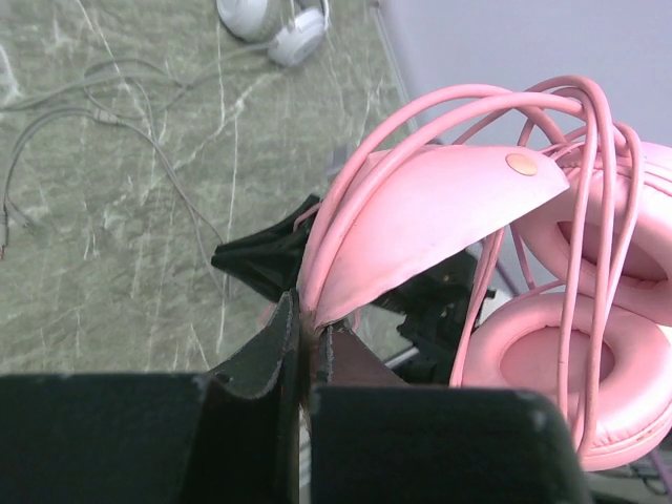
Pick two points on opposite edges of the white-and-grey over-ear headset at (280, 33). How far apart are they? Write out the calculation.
Actual size: about 13.4 cm
Edges: (233, 33), (324, 33)
Size in the image = 324 - 233 = 91 px
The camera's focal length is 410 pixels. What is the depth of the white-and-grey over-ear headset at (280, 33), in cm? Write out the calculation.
Depth = focal length * actual size / size in the image = 410 * 13.4 / 91 = 60.4 cm
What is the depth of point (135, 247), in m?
0.473
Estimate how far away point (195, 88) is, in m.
0.562
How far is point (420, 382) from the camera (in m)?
0.629
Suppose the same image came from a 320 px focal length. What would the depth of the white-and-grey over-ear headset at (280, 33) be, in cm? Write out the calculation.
Depth = focal length * actual size / size in the image = 320 * 13.4 / 91 = 47.1 cm
